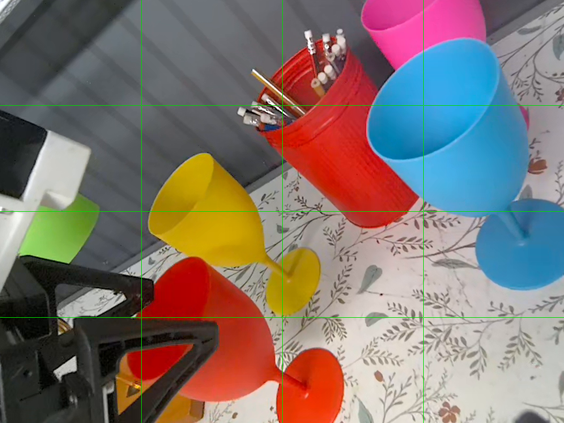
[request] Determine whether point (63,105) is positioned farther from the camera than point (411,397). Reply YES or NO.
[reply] YES.
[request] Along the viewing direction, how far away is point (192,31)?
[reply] 51.6 centimeters.
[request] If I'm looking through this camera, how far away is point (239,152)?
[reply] 65.5 centimeters.
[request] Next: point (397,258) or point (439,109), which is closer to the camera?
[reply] Point (439,109).
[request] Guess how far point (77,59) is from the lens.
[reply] 54.5 centimeters.
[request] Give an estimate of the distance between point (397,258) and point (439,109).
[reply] 16.3 centimeters.
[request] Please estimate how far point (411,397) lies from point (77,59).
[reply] 51.2 centimeters.
